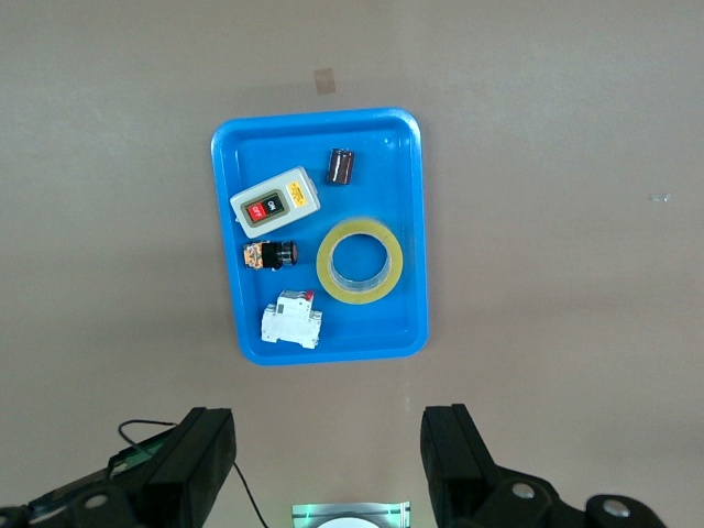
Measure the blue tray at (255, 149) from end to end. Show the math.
Real span ≈ 32.8 cm
Edge pixels: (313, 114), (331, 361)
Apparent span = √((331 - 313)² + (361 - 114)²) = 248 px
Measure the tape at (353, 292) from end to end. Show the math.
Real span ≈ 11.2 cm
Edge pixels: (359, 218), (359, 304)
Apparent span = 304 - 218 = 86 px
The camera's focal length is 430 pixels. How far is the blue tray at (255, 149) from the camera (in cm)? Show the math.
Depth = focal length × real span / apparent span = 430 × 32.8 / 248 = 56.9 cm
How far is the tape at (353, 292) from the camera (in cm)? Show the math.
Depth = focal length × real span / apparent span = 430 × 11.2 / 86 = 56.0 cm
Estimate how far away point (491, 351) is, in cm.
62.9
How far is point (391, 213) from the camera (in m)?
0.579
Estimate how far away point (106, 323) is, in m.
0.615
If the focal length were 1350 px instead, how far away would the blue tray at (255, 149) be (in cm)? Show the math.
Depth = focal length × real span / apparent span = 1350 × 32.8 / 248 = 178.5 cm
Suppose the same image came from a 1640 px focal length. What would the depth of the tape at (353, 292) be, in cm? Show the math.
Depth = focal length × real span / apparent span = 1640 × 11.2 / 86 = 213.6 cm
